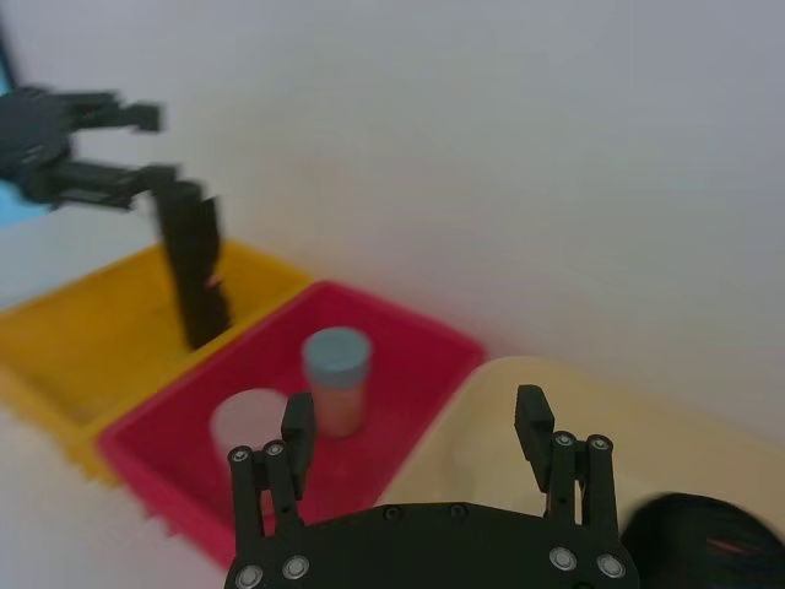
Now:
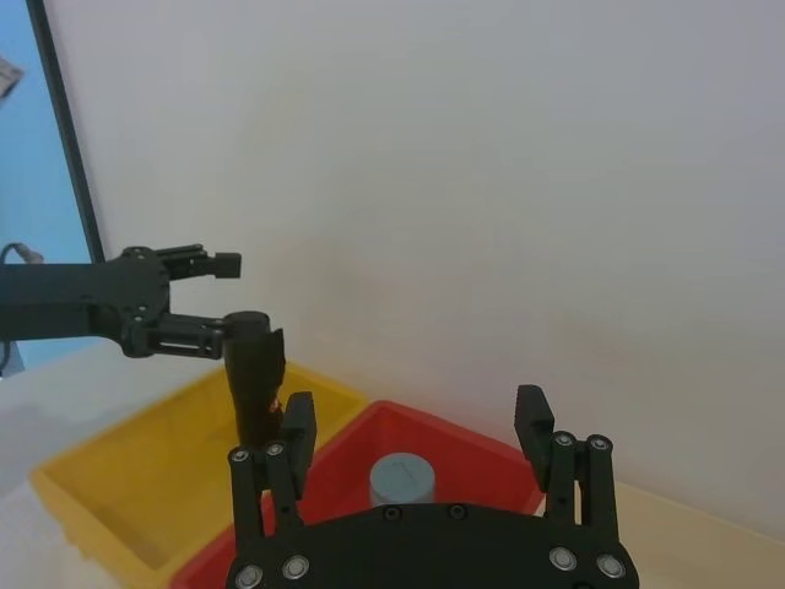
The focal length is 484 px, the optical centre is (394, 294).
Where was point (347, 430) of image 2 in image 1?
[284, 305]
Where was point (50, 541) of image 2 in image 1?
out of view
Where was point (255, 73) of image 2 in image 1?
out of view
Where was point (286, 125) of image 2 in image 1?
out of view
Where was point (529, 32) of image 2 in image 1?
out of view
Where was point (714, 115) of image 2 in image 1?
out of view
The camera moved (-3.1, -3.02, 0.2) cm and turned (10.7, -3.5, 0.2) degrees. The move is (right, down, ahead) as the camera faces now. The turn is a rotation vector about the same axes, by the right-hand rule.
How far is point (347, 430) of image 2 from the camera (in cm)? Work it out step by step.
In image 1: (284, 305)
Lens distortion: small
Without the rotation = (284, 305) rotated by (-10.7, 3.5, -0.2) degrees = (313, 397)
Parallax in x = 313 − 347 = -34 px
Pixels from centre = 313 − 394 = -81 px
Depth = (focal length × move right − pixels from centre × move ahead) ÷ parallax = (484 × (-3.1) − (-81) × 0.2) ÷ (-34) = (-1500.4 − (-16.2)) ÷ (-34) = -1484.2 ÷ (-34) = 43.7 cm
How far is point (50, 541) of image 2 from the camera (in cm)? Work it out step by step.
In image 1: out of view, so can't triangulate
Estimated depth ≈ 40.8 cm
